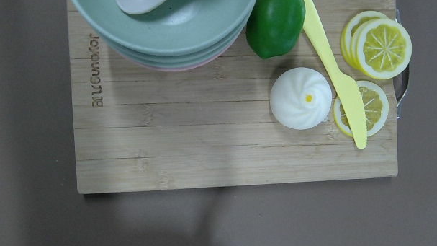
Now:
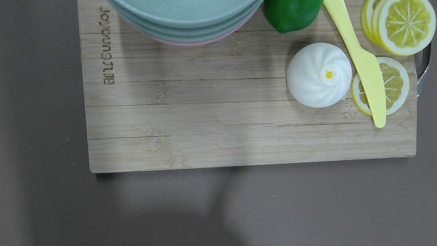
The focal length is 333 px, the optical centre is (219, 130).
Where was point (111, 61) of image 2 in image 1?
[99, 85]
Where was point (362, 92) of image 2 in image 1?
[343, 114]
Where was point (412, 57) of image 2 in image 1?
[391, 80]
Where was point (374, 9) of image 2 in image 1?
[352, 35]
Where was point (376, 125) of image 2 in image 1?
[358, 146]
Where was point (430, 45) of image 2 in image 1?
[407, 68]
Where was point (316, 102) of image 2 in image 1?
[298, 124]
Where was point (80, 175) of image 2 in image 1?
[68, 196]
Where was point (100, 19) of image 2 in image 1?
[90, 45]
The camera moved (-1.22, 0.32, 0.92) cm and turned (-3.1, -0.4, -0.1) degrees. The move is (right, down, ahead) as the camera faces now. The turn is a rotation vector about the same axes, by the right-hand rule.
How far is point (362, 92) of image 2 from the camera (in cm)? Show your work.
In image 1: (343, 114)
Lens distortion: small
Corrected for the turn = (343, 114) rotated by (3.1, 0.4, 0.1) degrees = (346, 96)
Shift in x = 346 − 362 = -16 px
Pixels from centre = 346 − 219 = 127 px
Depth = (focal length × move right − pixels from centre × move ahead) / shift = (333 × (-1.22) − 127 × 0.92) / (-16) = (-406.26 − 116.84) / (-16) = -523.1 / (-16) = 32.7 cm
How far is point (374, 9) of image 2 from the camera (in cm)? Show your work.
In image 1: (352, 35)
Lens distortion: small
Corrected for the turn = (352, 35) rotated by (3.1, 0.4, 0.1) degrees = (357, 15)
Shift in x = 357 − 374 = -17 px
Pixels from centre = 357 − 219 = 138 px
Depth = (focal length × move right − pixels from centre × move ahead) / shift = (333 × (-1.22) − 138 × 0.92) / (-17) = (-406.26 − 126.96) / (-17) = -533.22 / (-17) = 31.4 cm
